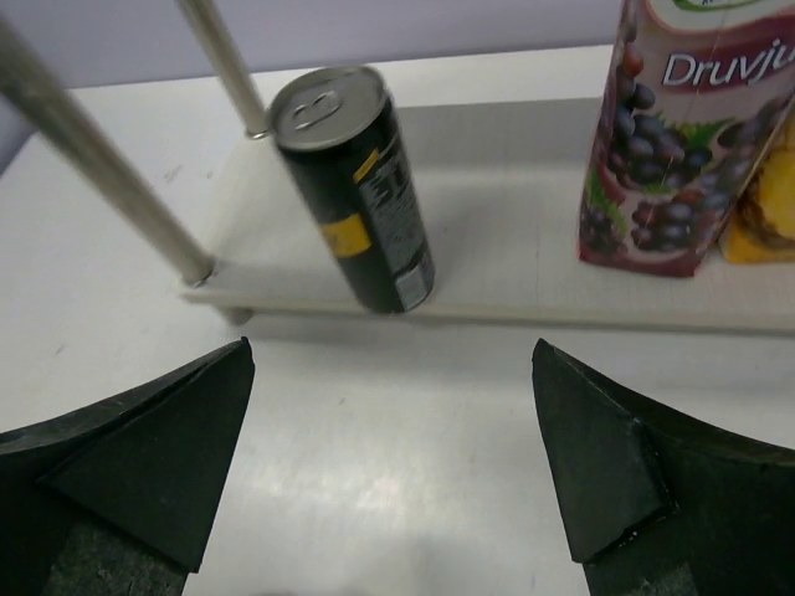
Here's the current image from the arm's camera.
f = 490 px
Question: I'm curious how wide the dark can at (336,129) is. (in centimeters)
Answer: 5.3 cm

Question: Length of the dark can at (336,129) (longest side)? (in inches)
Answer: 5.6 in

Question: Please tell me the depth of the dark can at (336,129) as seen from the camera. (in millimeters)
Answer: 204 mm

